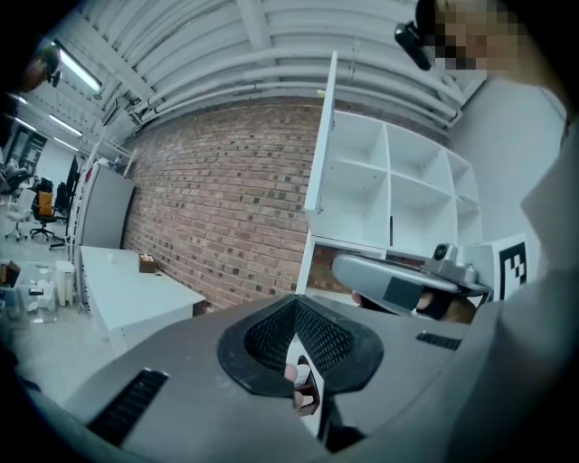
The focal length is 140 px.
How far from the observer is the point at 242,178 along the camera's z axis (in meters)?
0.881

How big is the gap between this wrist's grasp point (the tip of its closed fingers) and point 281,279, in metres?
0.691

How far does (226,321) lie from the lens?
0.213 ft

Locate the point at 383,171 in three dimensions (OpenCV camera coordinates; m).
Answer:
(0.375, -0.239, 0.481)

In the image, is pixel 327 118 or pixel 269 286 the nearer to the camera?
pixel 327 118

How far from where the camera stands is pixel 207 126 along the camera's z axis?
1.029 meters

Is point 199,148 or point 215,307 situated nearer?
point 215,307

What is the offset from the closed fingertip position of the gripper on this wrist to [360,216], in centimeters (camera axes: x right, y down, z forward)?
(35.2, -11.9, 56.7)

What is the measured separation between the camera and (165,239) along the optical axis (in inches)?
35.24

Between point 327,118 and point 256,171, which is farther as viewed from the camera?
point 256,171

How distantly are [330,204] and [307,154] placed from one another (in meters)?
0.424

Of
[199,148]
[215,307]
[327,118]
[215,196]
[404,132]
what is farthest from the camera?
[199,148]

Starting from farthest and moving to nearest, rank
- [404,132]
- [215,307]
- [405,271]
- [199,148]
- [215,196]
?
1. [199,148]
2. [215,196]
3. [215,307]
4. [404,132]
5. [405,271]

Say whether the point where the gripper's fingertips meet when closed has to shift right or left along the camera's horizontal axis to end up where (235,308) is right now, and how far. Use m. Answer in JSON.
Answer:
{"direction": "left", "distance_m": 0.046}

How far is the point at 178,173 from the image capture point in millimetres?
976

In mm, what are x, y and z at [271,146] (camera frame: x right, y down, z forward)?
(-148, -594, 894)

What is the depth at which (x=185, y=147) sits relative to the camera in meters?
1.019

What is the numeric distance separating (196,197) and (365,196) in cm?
115.0

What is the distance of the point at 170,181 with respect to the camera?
38.48 inches

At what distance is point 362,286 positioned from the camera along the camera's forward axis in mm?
93

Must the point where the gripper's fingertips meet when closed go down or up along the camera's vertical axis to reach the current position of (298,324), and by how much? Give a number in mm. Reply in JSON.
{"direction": "down", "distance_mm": 22}

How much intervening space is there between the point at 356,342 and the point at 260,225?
2.634ft

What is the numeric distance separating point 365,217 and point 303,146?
629 millimetres

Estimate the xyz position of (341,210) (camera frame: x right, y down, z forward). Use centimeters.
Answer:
(25.8, -9.9, 69.0)

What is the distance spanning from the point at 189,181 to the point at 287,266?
3.407ft

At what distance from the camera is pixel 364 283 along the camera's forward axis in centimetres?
9.2

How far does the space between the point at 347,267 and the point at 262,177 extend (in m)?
0.881
